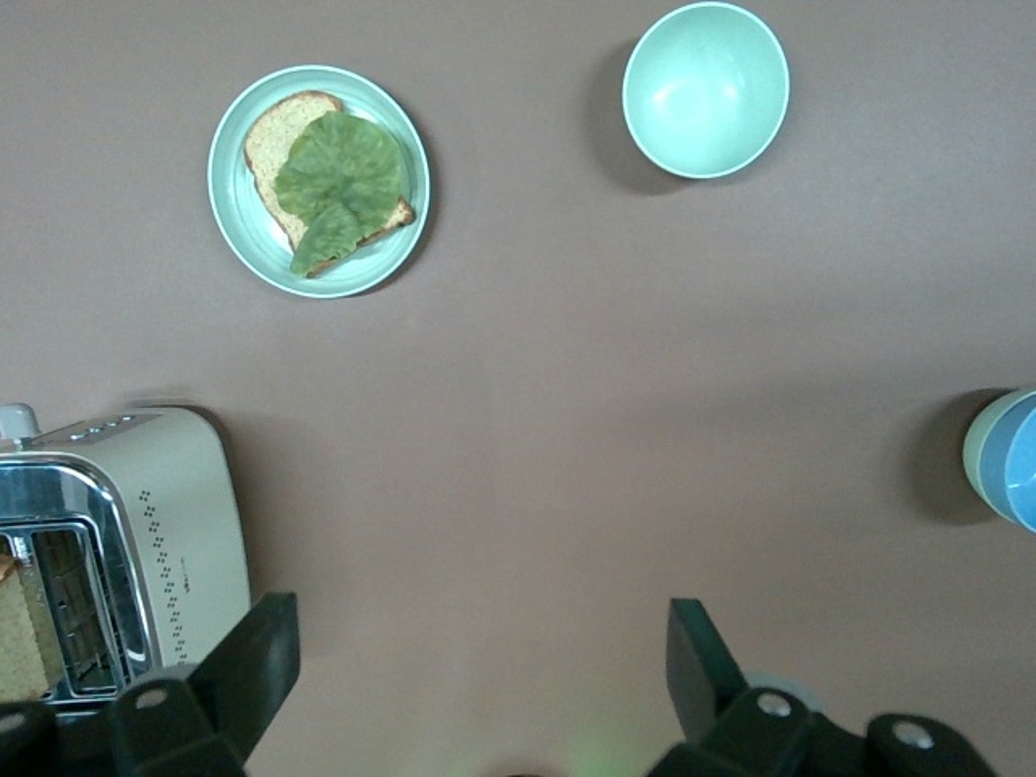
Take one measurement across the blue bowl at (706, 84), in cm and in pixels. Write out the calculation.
Physical size ≈ 13.4 cm
Edge pixels: (624, 89), (789, 89)
Size in the image = 789 − 624 = 165 px
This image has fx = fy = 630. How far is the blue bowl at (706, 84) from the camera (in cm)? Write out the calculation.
Depth = focal length × physical size ÷ size in the image = 630 × 13.4 ÷ 165 = 51.2 cm
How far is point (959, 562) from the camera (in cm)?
64.2
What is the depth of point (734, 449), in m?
0.623
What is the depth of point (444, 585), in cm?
65.9
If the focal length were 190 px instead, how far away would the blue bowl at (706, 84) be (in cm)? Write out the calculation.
Depth = focal length × physical size ÷ size in the image = 190 × 13.4 ÷ 165 = 15.4 cm
